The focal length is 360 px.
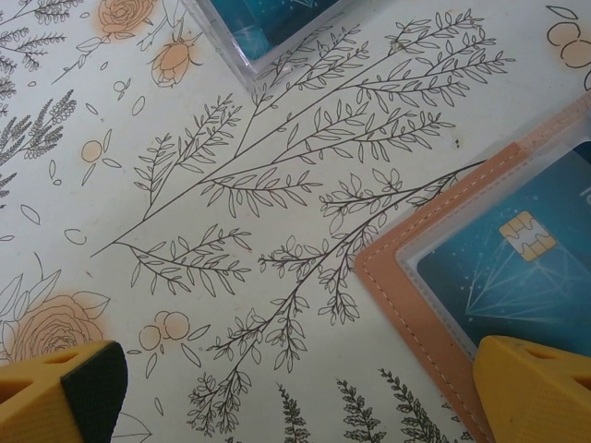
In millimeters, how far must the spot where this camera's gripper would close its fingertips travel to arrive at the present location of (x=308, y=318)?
19

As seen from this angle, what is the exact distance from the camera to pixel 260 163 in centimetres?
12.5

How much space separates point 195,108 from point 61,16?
3.44 inches

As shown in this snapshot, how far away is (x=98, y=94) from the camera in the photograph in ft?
0.484

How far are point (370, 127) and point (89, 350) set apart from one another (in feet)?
0.332

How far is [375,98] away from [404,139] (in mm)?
18

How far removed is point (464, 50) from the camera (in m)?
0.116

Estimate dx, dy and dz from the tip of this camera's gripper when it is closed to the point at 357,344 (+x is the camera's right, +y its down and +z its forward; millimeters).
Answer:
(18, 1, 13)

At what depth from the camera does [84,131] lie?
145 millimetres

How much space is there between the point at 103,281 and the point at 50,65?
101mm

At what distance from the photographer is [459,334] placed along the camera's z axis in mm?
99

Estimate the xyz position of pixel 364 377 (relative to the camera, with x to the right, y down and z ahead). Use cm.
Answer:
(2.1, 4.5, 10.4)

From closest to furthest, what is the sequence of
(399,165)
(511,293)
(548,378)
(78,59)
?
(548,378) → (511,293) → (399,165) → (78,59)

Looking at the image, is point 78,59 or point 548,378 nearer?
point 548,378

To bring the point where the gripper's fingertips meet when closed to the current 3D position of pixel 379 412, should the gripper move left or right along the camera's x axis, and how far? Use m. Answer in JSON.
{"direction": "right", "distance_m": 0.023}

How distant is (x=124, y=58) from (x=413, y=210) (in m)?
0.129

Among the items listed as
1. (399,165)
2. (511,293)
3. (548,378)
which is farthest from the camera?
(399,165)

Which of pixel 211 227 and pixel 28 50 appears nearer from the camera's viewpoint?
pixel 211 227

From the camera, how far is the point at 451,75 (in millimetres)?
116

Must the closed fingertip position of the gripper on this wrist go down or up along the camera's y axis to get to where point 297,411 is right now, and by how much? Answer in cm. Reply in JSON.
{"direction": "down", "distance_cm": 2.1}

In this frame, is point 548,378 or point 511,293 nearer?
point 548,378

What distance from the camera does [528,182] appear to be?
0.321 ft

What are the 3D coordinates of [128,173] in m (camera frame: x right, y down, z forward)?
(-0.061, -0.018, 0.137)

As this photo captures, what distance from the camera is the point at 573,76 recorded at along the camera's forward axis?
107 millimetres

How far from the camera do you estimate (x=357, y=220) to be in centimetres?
11.4

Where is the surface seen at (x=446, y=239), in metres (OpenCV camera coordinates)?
(0.043, 0.005, 0.101)

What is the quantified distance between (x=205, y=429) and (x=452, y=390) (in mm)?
74
